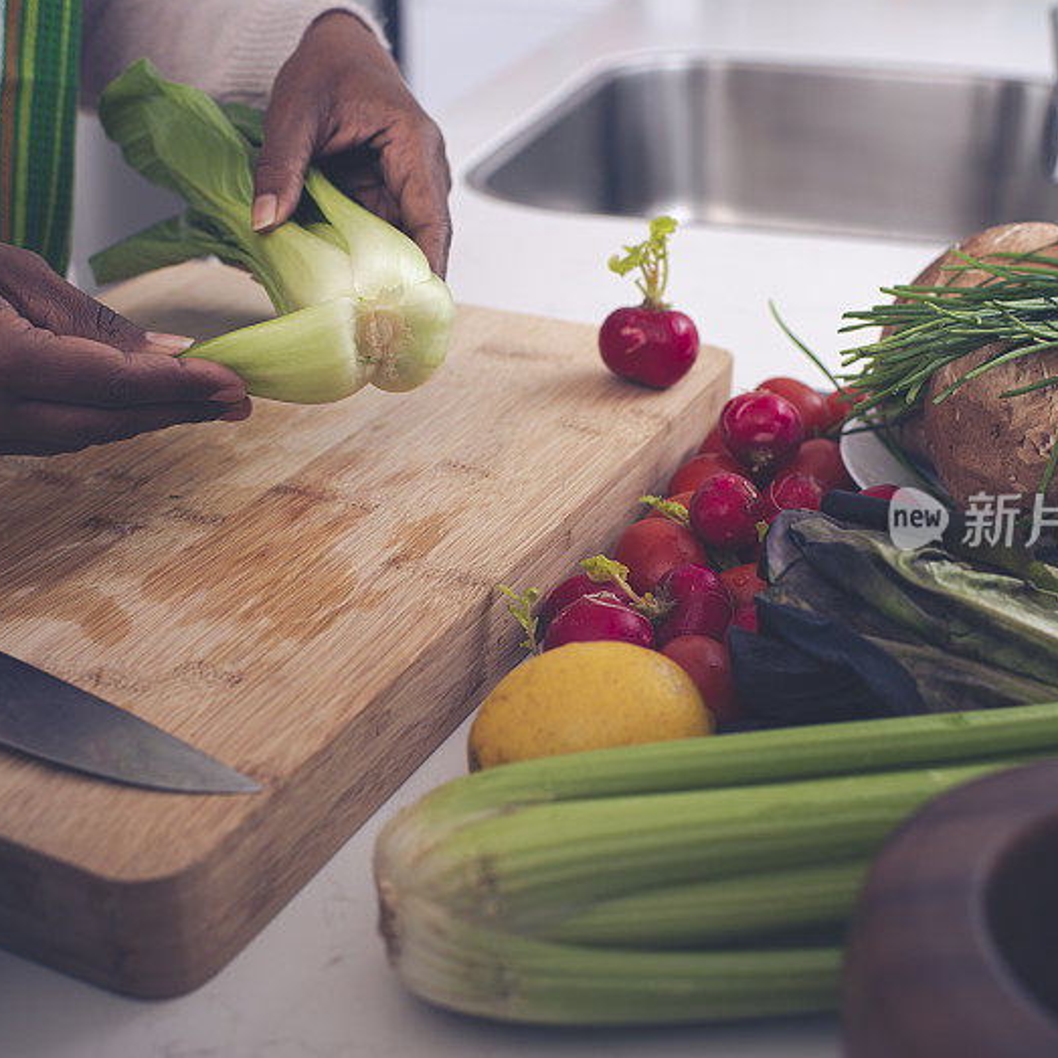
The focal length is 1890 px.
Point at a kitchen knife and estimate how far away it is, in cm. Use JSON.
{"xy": [81, 727], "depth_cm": 62.2}
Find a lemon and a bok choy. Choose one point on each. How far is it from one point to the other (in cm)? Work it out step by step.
Lemon: at (585, 704), depth ≈ 61.1 cm
Bok choy: at (296, 263), depth ≈ 83.3 cm
Difference across the image ≈ 21.1 cm
Depth difference = 83.3 - 61.1 = 22.2 cm
Distance = √(difference across the image² + depth difference²) = √(21.1² + 22.2²) = 30.6 cm
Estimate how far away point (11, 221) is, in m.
0.97
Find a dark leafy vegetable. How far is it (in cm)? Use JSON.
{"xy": [921, 632], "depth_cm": 62.4}
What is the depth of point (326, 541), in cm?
74.4
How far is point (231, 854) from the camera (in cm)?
58.8
